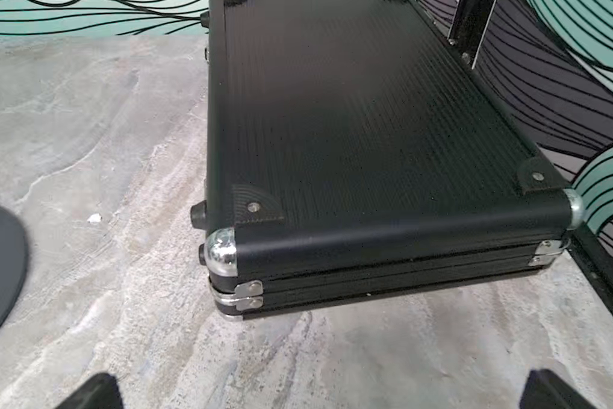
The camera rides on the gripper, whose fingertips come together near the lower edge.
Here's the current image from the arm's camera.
**How far does the TCP still need to travel forward to reach the level of the black case at pixel [364, 130]? Use inches. Leave out the unit.**
7.5

**What's the sideways correction so the jaws line up with the black case at pixel [364, 130]? Use inches. Leave out the unit. Positive means right.**
1.2

